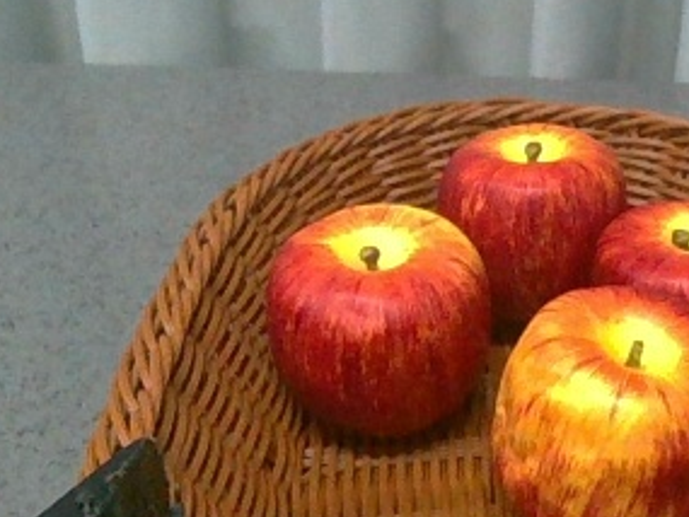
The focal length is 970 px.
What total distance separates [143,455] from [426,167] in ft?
1.06

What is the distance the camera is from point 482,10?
66.4 centimetres

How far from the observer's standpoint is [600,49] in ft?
2.11

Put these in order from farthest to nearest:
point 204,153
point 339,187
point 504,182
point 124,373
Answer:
1. point 204,153
2. point 339,187
3. point 504,182
4. point 124,373

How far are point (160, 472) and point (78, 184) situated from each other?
440 mm

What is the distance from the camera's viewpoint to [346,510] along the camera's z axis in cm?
28.8

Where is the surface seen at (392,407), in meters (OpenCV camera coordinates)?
(0.015, 0.044, 0.289)

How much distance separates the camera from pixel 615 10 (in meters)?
0.63

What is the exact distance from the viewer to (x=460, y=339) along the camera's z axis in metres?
0.29

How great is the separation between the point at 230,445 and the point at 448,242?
0.09m

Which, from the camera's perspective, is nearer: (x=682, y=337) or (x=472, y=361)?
(x=682, y=337)

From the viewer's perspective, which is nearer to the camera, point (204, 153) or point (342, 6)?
point (204, 153)

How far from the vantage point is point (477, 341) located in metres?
0.30

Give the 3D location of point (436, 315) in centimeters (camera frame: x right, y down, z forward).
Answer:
(2.7, 1.7, 28.2)

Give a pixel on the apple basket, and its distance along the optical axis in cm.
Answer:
[216, 382], 28.9 cm

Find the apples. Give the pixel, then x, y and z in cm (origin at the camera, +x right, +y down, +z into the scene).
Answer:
(622, 414), at (7.0, 3.9, 23.5)

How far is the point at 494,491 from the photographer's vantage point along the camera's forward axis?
0.29 meters

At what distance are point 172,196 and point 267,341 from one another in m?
0.20

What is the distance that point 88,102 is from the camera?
0.62 m
